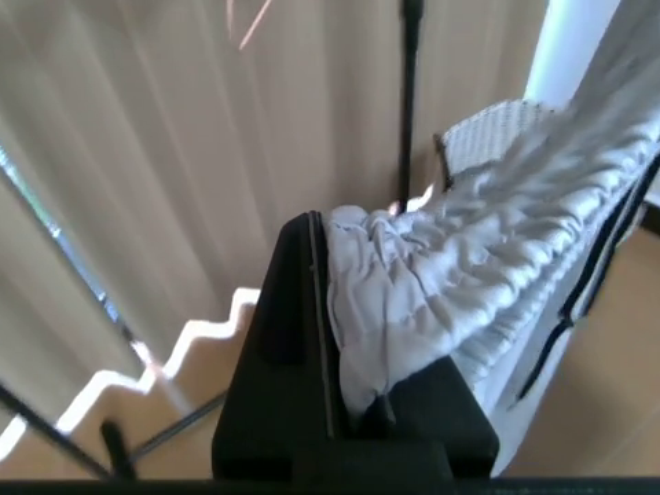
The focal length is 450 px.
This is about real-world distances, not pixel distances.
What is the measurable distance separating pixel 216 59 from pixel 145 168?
0.754 ft

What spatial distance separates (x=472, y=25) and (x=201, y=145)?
2.273 feet

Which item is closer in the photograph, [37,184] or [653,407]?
[37,184]

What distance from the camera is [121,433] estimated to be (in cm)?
100.3

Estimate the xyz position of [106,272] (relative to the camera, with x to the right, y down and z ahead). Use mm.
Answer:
(-449, 51, 863)

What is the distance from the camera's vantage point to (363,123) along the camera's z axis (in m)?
1.046

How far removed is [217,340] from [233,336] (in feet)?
0.134

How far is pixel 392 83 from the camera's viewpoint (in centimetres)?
102.4

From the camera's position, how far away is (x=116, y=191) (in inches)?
30.77

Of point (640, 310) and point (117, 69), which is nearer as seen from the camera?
point (117, 69)

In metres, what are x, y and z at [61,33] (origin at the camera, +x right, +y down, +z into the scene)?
(-0.375, -0.299, 0.592)

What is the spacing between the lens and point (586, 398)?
103.5 centimetres

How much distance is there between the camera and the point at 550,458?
3.124ft

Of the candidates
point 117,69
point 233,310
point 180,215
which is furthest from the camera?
point 233,310

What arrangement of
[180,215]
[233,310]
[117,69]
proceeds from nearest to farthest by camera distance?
[117,69]
[180,215]
[233,310]

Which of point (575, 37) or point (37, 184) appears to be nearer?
point (37, 184)

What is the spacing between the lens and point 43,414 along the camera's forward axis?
3.210 feet

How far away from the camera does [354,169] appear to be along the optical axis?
112.0 cm

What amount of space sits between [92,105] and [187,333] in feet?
2.023

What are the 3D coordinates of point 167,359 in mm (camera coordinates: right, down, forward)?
(-415, 285, 1106)

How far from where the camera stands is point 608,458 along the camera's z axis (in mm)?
953

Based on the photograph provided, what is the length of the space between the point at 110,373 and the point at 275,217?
54.5 cm

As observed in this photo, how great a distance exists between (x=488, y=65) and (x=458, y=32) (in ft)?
0.578
